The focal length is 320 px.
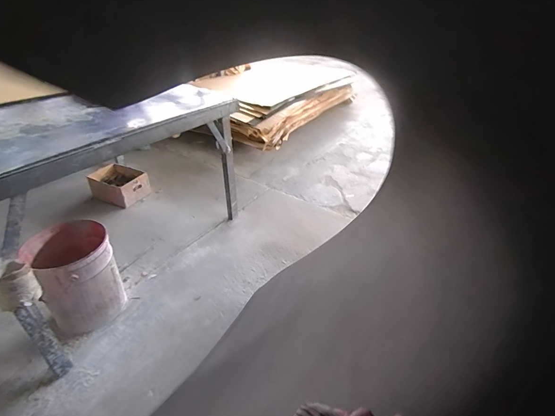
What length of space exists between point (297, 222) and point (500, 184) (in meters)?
1.351

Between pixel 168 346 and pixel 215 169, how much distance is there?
1519mm

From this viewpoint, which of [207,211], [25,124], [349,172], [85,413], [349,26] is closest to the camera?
[349,26]

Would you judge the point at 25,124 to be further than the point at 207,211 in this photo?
No

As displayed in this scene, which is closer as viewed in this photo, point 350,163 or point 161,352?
point 161,352

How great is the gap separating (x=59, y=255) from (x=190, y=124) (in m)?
0.778

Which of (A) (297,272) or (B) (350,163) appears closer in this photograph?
(A) (297,272)

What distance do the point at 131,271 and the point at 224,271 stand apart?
0.473 m

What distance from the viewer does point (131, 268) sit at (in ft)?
5.318

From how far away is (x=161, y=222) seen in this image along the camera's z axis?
1.936 meters

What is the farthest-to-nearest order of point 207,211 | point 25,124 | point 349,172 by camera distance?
1. point 349,172
2. point 207,211
3. point 25,124

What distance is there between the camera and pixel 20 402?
1091 millimetres

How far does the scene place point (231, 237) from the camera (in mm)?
1891

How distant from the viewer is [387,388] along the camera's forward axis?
1.694ft

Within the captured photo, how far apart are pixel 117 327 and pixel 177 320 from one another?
0.254 meters

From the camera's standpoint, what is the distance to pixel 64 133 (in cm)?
120.0

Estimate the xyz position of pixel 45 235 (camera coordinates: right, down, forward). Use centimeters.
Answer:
(-96.4, 11.3, 131.3)

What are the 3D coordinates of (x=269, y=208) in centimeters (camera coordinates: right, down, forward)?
(-5.7, 0.4, 213.2)

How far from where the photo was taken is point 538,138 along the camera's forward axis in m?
0.701

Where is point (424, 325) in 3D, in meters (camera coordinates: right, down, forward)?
(0.324, 0.259, 0.696)

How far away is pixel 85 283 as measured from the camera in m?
1.201

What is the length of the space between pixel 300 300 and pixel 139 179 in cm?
164.7

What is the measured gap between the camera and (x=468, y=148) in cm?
80.8
